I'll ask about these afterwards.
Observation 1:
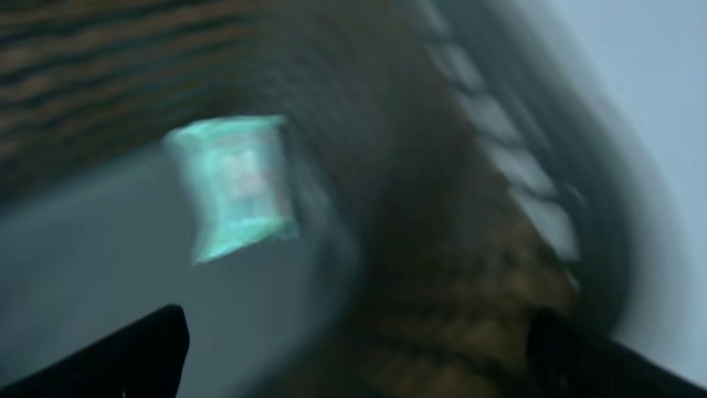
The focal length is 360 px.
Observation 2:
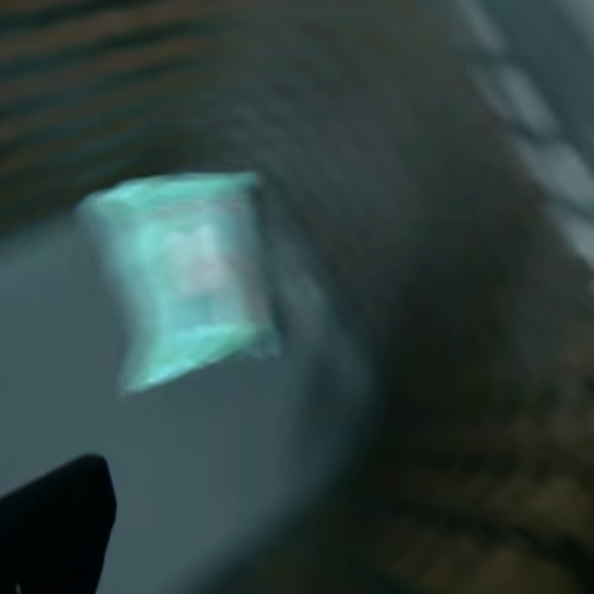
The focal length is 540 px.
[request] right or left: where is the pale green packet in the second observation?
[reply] left
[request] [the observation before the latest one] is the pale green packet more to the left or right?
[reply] left
